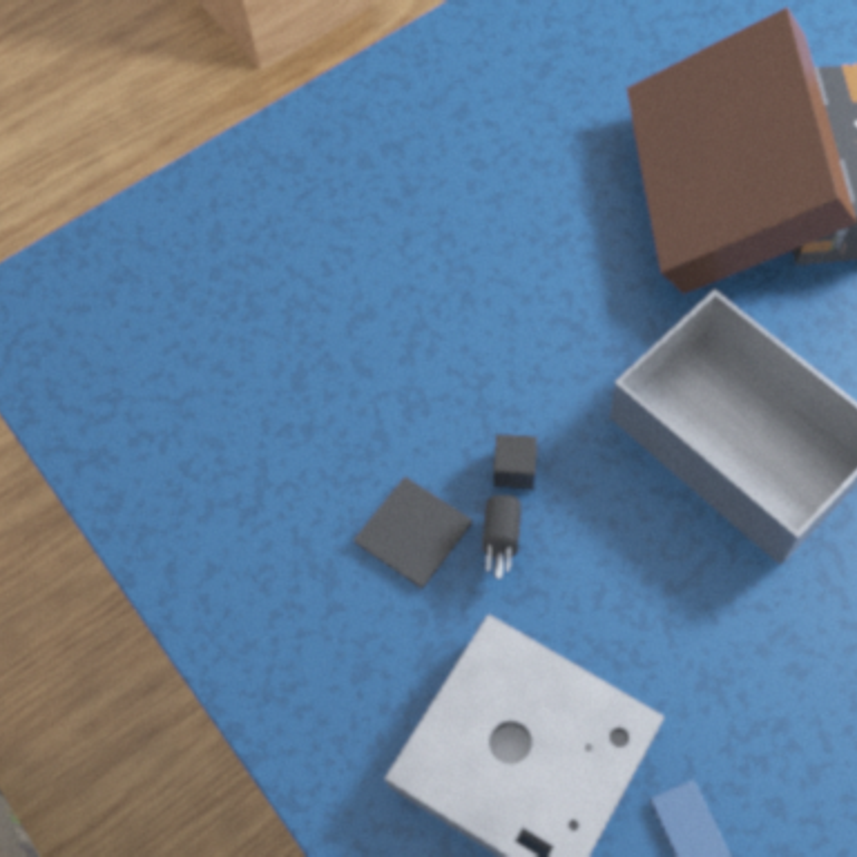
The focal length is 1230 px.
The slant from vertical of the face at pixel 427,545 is 90 degrees.
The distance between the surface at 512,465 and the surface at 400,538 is 9 cm.
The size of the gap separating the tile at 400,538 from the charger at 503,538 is 1 cm.
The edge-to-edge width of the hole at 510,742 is 3 cm.
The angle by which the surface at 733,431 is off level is 0 degrees.
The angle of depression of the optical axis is 64 degrees.
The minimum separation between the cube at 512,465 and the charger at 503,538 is 2 cm.
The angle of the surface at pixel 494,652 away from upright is 90 degrees.
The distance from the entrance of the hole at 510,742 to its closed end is 2 cm.
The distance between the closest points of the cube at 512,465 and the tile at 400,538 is 3 cm.
